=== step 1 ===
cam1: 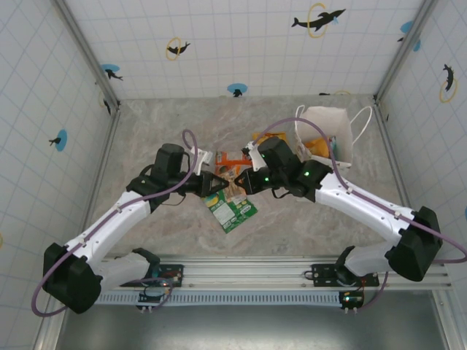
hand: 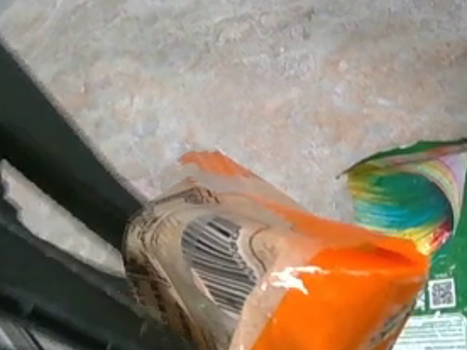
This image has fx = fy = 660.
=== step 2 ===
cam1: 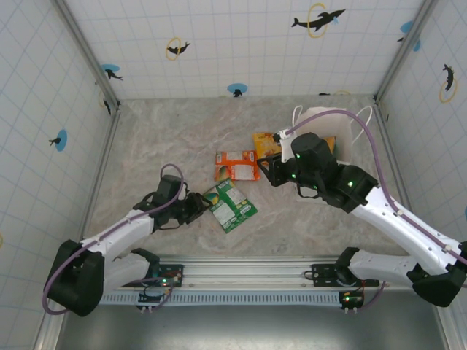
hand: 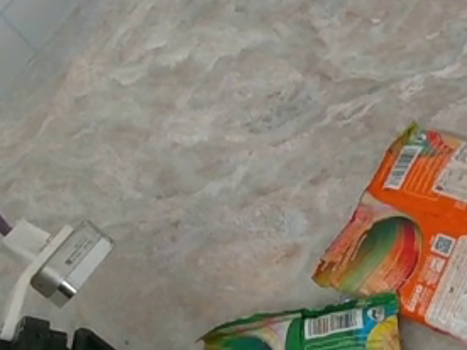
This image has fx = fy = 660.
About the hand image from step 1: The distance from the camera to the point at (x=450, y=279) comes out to 0.27 m.
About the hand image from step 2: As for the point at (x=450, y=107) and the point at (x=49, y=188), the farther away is the point at (x=49, y=188).
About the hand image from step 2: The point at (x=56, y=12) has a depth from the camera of 0.81 m.
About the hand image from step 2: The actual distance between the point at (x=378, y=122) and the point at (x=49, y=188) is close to 0.30 m.
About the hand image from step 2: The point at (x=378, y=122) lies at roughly 0.50 m from the camera.
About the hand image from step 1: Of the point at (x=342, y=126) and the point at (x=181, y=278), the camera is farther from the point at (x=342, y=126).
